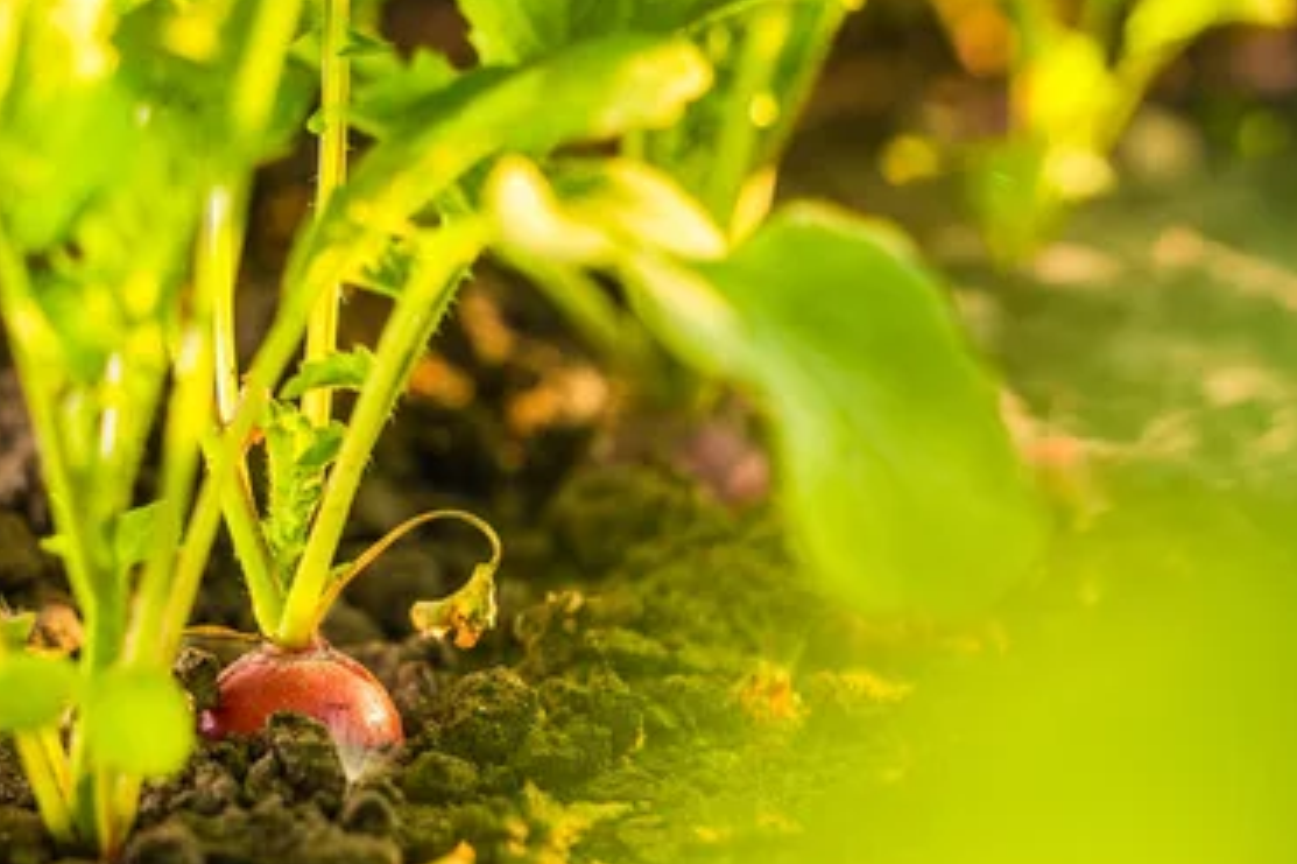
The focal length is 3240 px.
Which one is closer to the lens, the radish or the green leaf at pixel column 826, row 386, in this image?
The closer one is the green leaf.
